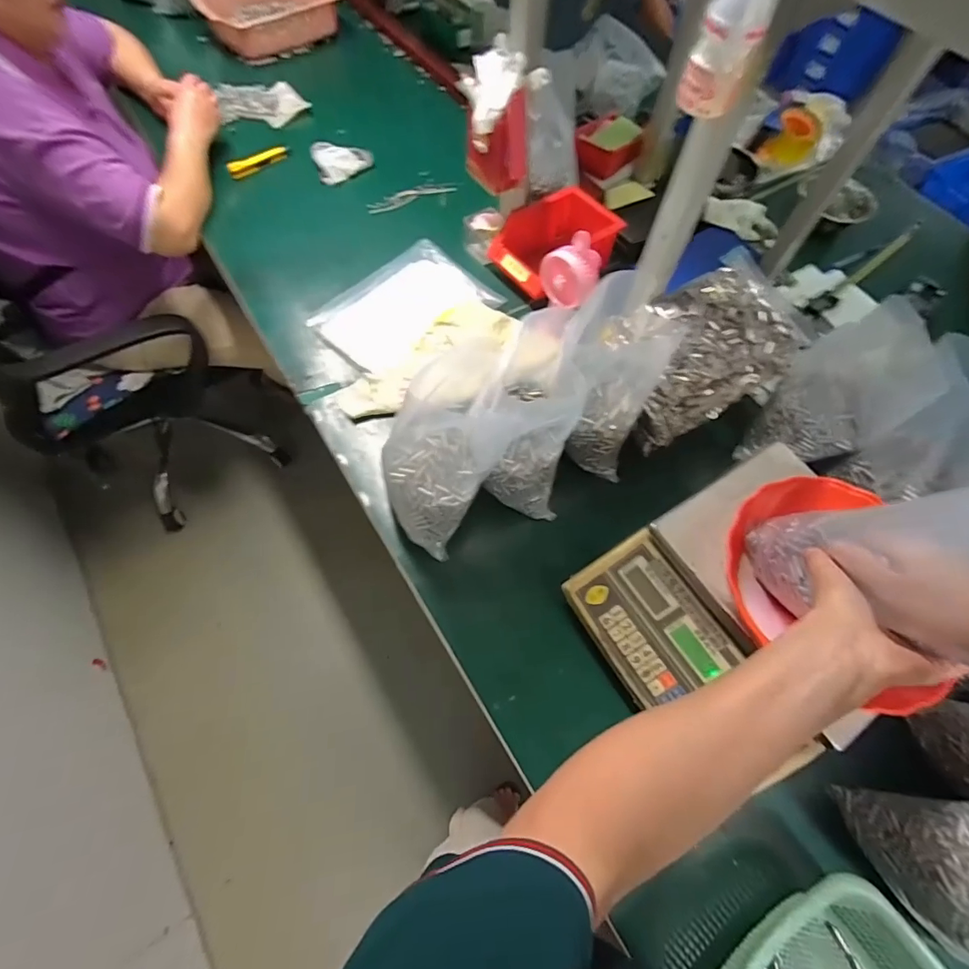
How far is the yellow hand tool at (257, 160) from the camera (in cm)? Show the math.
Edges: (228, 172), (288, 153)
Physical span parallel to the image plane ~ 12.0 cm
Apparent span = sqrt((288 - 228)**2 + (172 - 153)**2) = 63 px
Focal length ~ 480 px
Distance = focal length * physical span / apparent span = 480 * 12.0 / 63 = 91.4 cm
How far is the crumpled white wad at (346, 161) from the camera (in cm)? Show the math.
Edges: (312, 160), (374, 160)
Physical span parallel to the image plane ~ 11.7 cm
Apparent span = 374 - 312 = 62 px
Distance = focal length * physical span / apparent span = 480 * 11.7 / 62 = 90.6 cm
